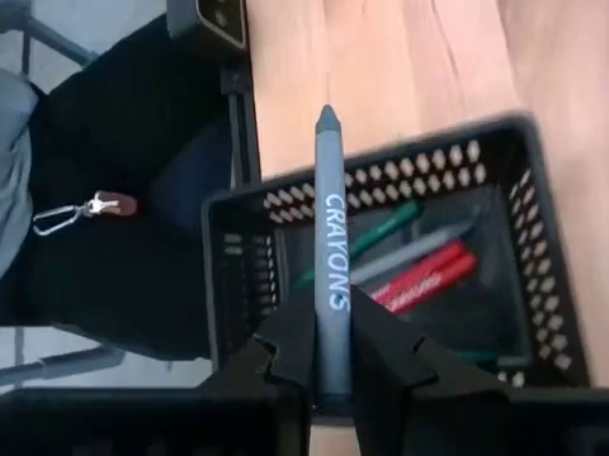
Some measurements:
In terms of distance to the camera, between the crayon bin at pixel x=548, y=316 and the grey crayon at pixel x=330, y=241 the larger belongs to the crayon bin.
